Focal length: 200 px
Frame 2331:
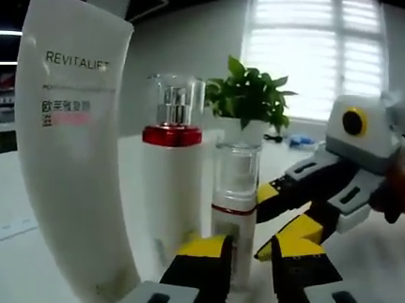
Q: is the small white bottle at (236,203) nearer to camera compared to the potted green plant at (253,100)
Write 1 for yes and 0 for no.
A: 1
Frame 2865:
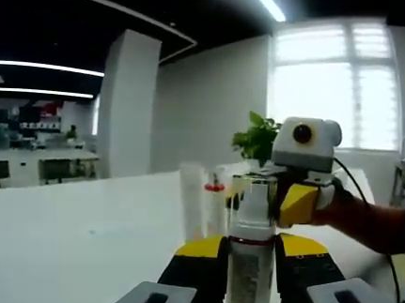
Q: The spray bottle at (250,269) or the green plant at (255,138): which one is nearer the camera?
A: the spray bottle
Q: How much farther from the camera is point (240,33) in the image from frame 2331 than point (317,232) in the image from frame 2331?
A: 207.0 cm
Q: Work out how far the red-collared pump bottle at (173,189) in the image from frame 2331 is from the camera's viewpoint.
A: 13.6 cm
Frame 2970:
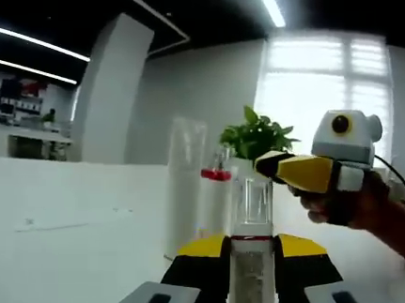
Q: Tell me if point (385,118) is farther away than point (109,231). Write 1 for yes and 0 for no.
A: 1
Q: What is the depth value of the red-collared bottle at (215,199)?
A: 27.3 cm
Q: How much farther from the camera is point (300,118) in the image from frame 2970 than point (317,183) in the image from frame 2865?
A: 200.8 cm
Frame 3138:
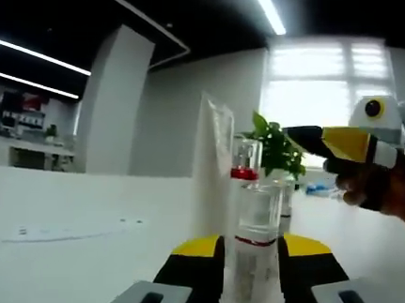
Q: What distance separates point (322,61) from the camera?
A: 205.0 cm
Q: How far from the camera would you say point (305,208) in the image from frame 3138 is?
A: 59.7 cm
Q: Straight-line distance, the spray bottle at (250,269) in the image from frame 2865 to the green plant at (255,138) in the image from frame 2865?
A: 93.5 cm
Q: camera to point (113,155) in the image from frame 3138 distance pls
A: 250.2 cm
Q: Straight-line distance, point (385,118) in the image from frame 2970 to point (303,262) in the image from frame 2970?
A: 252.8 cm
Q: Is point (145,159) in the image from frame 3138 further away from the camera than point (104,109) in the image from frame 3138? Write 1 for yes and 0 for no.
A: 1
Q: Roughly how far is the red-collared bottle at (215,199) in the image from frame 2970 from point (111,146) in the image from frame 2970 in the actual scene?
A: 261.9 cm
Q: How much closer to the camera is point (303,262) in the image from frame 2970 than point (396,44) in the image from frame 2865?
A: 118.7 cm
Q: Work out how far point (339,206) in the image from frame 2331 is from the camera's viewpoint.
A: 11.4 cm
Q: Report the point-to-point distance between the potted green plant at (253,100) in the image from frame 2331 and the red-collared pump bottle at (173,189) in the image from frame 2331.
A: 63.0 cm
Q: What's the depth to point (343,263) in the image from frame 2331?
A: 14.5 cm
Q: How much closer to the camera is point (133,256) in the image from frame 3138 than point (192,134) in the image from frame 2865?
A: 320.4 cm
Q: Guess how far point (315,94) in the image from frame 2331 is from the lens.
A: 185.8 cm
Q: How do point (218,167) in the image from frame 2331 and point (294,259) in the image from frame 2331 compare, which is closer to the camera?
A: point (294,259) in the image from frame 2331
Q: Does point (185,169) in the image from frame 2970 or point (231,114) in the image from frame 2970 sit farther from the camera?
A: point (231,114) in the image from frame 2970
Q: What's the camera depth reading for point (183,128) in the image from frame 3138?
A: 317.1 cm
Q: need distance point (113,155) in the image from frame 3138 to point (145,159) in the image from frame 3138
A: 115.3 cm
